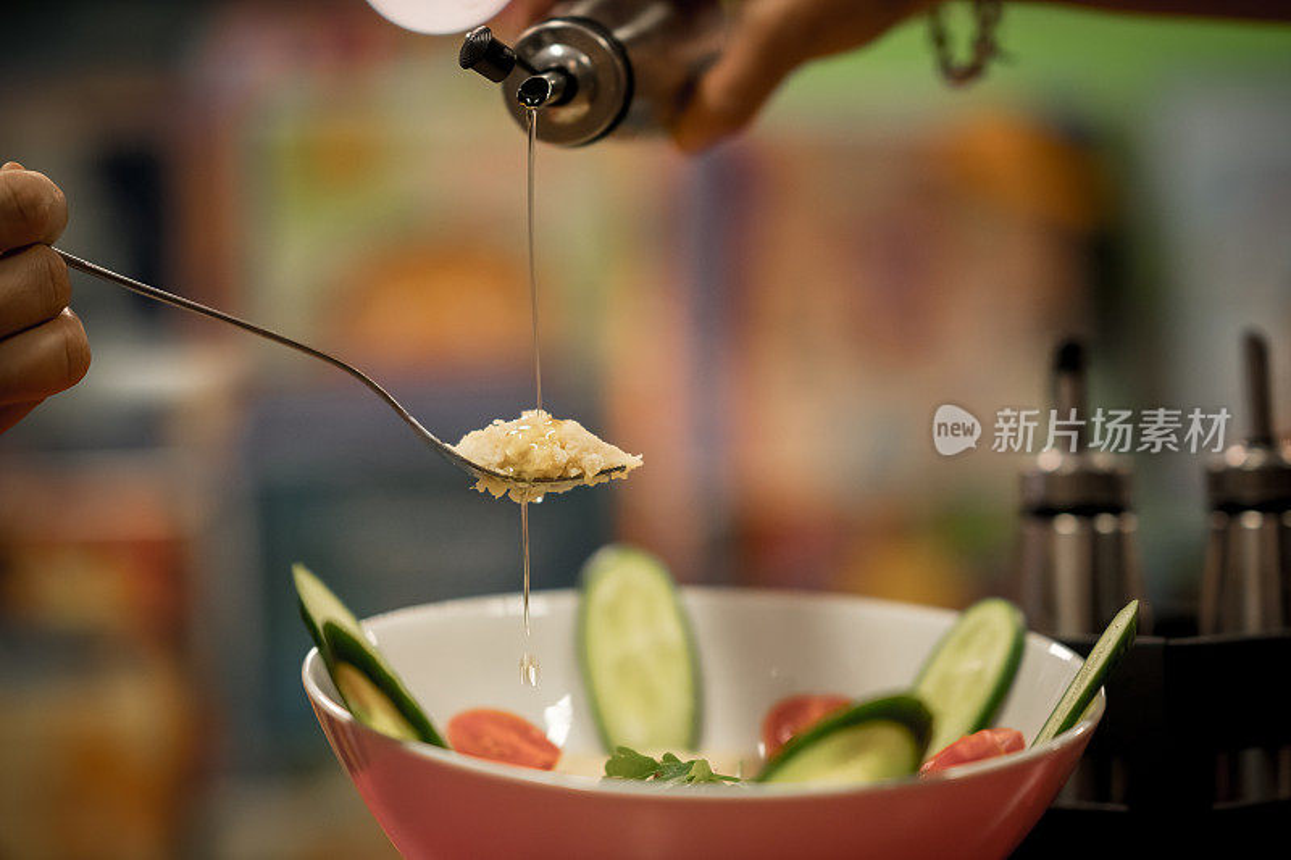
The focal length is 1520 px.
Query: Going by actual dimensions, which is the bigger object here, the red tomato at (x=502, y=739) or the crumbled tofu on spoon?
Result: When sizing up the red tomato at (x=502, y=739) and the crumbled tofu on spoon, the larger one is the crumbled tofu on spoon.
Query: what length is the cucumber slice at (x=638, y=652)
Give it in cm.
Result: In the real world, the longest dimension of the cucumber slice at (x=638, y=652) is about 6.5 cm.
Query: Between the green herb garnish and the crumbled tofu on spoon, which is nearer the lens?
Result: Between the crumbled tofu on spoon and the green herb garnish, the one closer to the camera is the green herb garnish.
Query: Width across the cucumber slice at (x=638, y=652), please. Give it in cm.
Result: A gripper closing on the cucumber slice at (x=638, y=652) needs an opening of about 3.6 cm.
